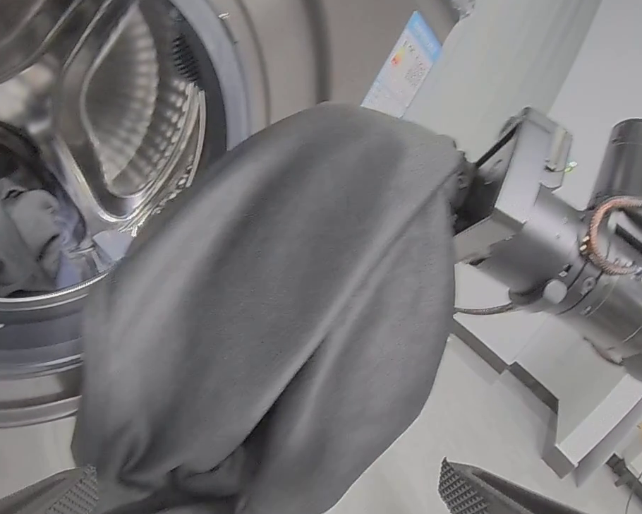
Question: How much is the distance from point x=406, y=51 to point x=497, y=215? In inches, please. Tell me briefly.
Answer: The vector from point x=406, y=51 to point x=497, y=215 has a length of 9.3 inches.

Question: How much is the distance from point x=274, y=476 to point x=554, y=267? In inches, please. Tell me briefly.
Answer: The vector from point x=274, y=476 to point x=554, y=267 has a length of 6.5 inches.

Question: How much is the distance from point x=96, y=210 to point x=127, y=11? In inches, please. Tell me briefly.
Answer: The vector from point x=96, y=210 to point x=127, y=11 has a length of 11.4 inches.

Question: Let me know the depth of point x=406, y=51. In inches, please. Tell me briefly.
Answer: Point x=406, y=51 lies at roughly 12.3 inches from the camera.

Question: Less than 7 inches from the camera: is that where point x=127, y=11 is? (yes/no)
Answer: no

